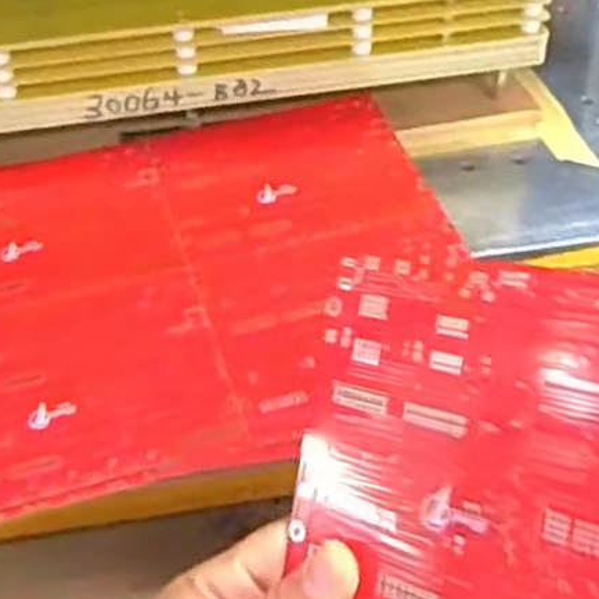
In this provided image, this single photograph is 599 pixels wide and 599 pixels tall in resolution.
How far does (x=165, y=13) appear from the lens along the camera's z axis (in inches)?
21.09

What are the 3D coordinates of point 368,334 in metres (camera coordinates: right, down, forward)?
(0.020, 0.010, 0.299)

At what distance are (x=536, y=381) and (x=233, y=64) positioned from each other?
0.332 meters

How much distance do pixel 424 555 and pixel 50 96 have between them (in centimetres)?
34.7

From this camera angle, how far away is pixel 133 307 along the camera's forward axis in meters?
0.480

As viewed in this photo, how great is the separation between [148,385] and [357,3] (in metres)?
0.230

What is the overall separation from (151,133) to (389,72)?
13.6cm

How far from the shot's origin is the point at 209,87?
21.48 inches

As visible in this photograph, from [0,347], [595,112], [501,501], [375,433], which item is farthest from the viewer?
[595,112]

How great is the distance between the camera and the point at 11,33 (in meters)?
0.526

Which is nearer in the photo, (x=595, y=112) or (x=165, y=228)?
(x=165, y=228)

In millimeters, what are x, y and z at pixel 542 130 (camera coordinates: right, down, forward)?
(138, -95, 591)

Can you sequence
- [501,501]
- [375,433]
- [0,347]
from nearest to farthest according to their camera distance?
[501,501], [375,433], [0,347]

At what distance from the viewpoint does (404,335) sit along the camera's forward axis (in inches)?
11.44

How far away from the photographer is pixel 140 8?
540 mm

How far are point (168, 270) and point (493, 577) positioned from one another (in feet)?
0.882

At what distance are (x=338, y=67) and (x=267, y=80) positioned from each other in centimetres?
3.9

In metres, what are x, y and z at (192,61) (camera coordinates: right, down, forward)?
(-0.056, -0.124, 0.540)

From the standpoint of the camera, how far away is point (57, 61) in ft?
1.727

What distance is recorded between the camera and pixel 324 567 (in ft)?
0.955

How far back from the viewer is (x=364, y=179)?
54.0 cm

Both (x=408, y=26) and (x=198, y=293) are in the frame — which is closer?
(x=198, y=293)
